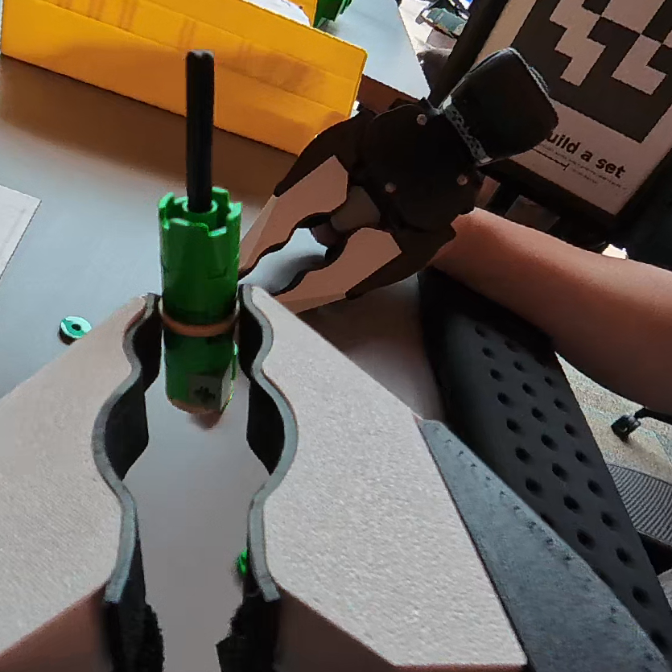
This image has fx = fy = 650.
how far behind the spot at [571, 662], depth-wise, is the spot at [39, 15]? I need it in cm. Round it.
38

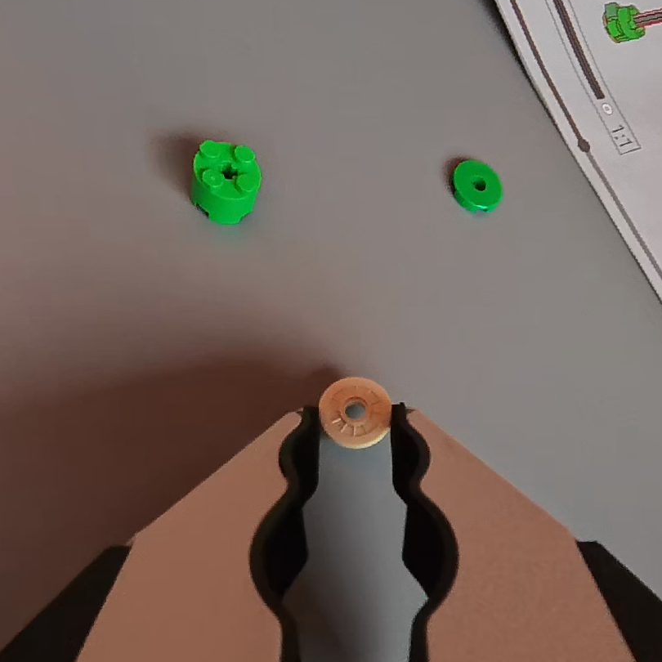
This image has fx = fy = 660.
how far behind the spot at [333, 581], depth-wise, is the spot at [658, 187]? I need it in cm. Round it.
9

